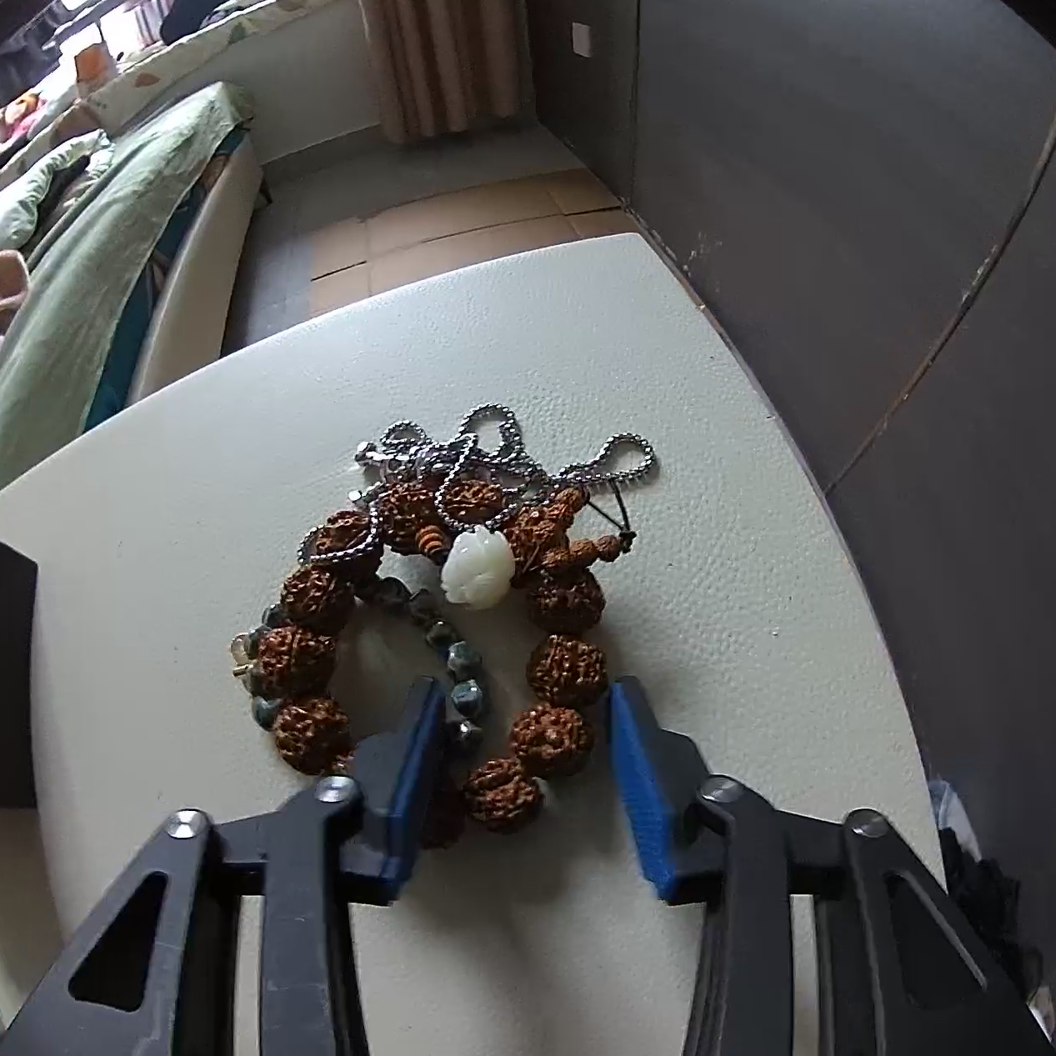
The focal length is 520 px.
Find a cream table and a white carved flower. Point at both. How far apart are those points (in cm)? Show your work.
Cream table: at (182, 533), depth ≈ 15.7 cm
White carved flower: at (476, 566), depth ≈ 11.7 cm
Gap across the image ≈ 11.3 cm
Depth gap = 15.7 - 11.7 = 4.0 cm
Distance = sqrt(gap across the image^2 + depth gap^2) = sqrt(11.3^2 + 4.0^2) = 12.0 cm
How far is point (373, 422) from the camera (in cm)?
16.4
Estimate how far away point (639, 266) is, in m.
0.181
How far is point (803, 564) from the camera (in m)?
0.130
